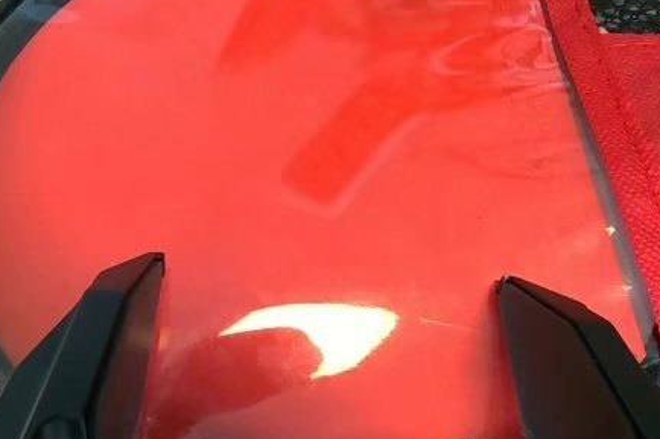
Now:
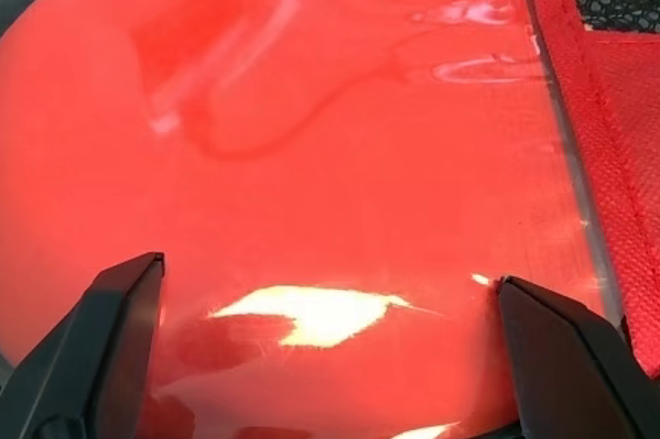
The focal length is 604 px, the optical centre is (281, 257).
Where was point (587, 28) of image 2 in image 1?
[603, 31]
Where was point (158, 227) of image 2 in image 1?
[181, 251]
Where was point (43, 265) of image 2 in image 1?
[67, 295]
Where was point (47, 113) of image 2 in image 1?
[61, 137]
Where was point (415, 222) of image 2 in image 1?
[440, 236]
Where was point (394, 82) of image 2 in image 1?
[410, 93]
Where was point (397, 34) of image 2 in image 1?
[411, 42]
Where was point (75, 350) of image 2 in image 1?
on the gripper
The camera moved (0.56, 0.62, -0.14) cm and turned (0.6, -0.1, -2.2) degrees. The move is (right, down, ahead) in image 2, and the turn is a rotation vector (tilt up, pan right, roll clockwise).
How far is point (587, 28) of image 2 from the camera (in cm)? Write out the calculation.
Match in image 1: (603, 31)
Lens distortion: small
With the camera's turn undone = (603, 31) rotated by (-0.6, 0.1, 2.2) degrees = (611, 50)
Parallax in x = 611 - 587 = 24 px
Pixels from centre = 611 - 281 = 330 px
Depth = (focal length * move right - pixels from centre * move ahead) / parallax = (604 * 0.56 - 330 * (-0.14)) / 24 = (338.24 - (-46.2)) / 24 = 384.44 / 24 = 16.0 cm
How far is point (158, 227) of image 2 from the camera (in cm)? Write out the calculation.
Match in image 1: (181, 251)
Lens distortion: small
With the camera's turn undone = (181, 251) rotated by (-0.6, 0.1, 2.2) degrees = (182, 254)
Parallax in y = 254 - 227 = 27 px
Pixels from centre = 254 - 257 = -3 px
Depth = (focal length * move down - pixels from centre * move ahead) / parallax = (604 * 0.62 - (-3) * (-0.14)) / 27 = (374.48 - 0.42) / 27 = 374.06 / 27 = 13.9 cm
